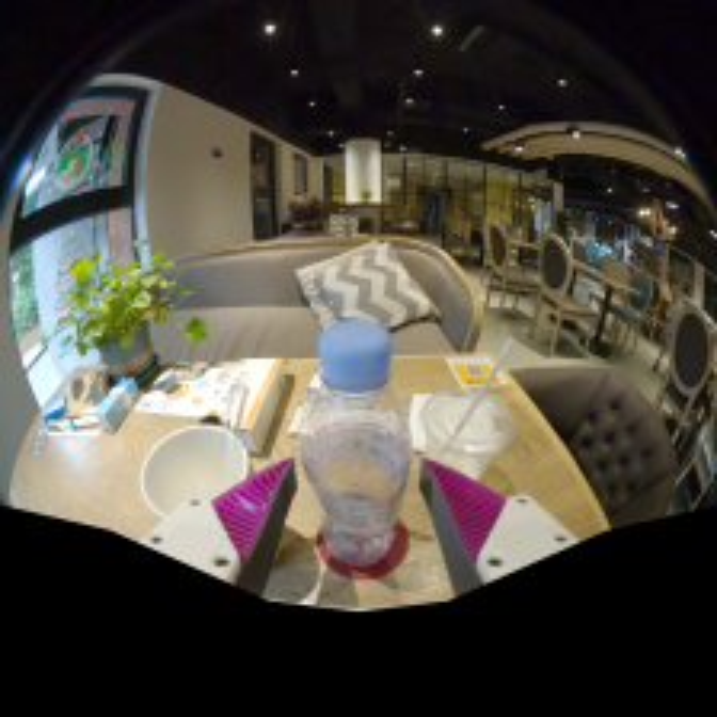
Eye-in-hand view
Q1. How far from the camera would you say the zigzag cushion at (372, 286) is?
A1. Somewhere near 112.6 centimeters.

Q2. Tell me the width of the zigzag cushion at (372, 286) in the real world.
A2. Just about 36.2 centimeters.

